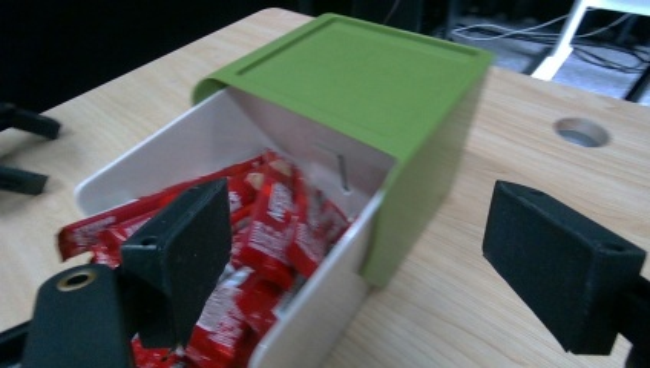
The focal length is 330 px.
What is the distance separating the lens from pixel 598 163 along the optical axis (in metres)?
0.315

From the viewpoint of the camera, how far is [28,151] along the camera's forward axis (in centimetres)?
38.5

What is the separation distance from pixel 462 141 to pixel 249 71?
0.158 meters

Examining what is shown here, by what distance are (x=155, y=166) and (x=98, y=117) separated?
0.298m

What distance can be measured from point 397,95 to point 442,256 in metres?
0.136

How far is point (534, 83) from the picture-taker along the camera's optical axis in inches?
16.27

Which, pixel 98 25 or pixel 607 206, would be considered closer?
pixel 607 206

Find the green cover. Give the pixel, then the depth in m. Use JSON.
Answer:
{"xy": [361, 75], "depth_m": 0.208}

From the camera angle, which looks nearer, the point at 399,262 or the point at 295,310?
the point at 295,310

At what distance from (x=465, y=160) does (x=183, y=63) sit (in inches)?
17.04

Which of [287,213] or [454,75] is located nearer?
[287,213]

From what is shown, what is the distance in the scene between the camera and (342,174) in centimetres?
23.7

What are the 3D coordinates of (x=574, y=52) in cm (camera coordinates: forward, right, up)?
(162.1, 122.4, 64.1)

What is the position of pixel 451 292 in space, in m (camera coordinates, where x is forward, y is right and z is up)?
(0.238, 0.091, -0.078)

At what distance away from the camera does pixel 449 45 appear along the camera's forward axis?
0.738 feet

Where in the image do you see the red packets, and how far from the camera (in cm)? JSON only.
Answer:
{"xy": [269, 230], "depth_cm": 15.8}

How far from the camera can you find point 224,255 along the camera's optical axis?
0.090 metres

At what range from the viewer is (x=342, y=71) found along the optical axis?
21.3 centimetres

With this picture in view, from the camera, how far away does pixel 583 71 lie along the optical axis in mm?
1505
